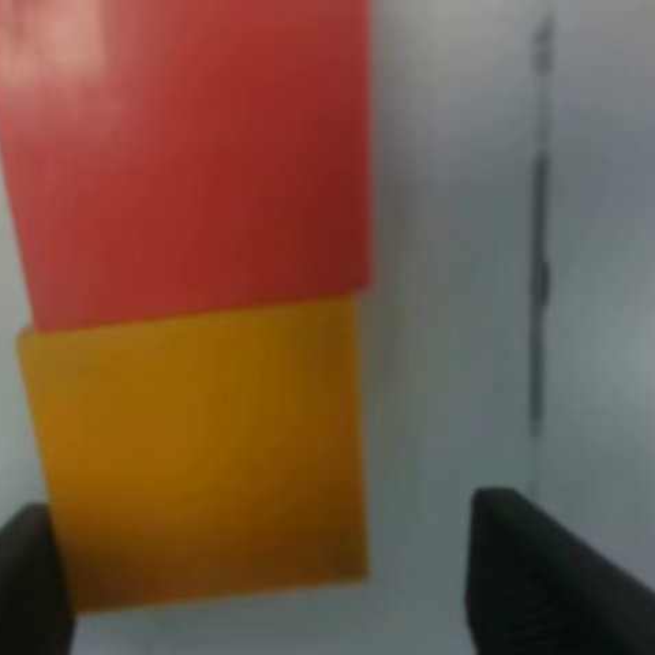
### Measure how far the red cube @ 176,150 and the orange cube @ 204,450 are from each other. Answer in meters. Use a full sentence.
Taking depth into account, the red cube @ 176,150 and the orange cube @ 204,450 are 0.035 m apart.

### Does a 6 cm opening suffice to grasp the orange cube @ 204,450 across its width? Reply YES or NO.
YES

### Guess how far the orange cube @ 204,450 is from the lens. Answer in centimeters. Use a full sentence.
The z-distance from the camera to the orange cube @ 204,450 is 9.8 cm.

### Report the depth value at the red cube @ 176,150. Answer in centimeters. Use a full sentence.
The red cube @ 176,150 appears at a camera distance of 8.9 cm.

